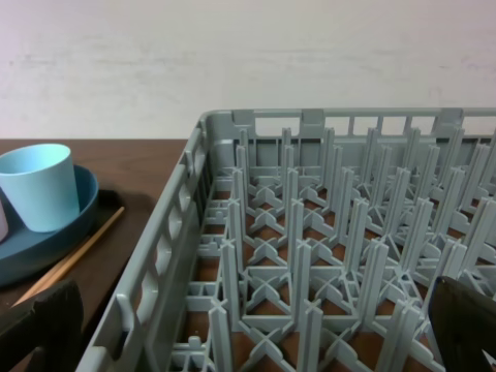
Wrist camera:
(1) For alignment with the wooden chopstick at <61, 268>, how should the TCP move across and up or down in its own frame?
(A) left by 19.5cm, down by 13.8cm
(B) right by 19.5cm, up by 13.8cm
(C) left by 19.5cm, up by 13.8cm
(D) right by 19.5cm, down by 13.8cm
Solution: A
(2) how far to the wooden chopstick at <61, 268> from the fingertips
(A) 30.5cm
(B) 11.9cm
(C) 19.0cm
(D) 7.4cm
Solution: A
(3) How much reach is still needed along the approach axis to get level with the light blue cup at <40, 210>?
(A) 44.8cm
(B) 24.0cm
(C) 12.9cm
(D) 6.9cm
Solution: B
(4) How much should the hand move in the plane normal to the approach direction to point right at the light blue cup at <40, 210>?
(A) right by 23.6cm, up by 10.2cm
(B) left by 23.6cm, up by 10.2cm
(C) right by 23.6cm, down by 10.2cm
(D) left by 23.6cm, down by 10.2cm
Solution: D
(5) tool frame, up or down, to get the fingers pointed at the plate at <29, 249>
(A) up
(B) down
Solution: B
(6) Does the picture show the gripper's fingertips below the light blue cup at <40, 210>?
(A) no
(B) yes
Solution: B
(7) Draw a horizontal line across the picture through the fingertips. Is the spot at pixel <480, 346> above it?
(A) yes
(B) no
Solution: B
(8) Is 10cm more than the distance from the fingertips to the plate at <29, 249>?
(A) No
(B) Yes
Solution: A
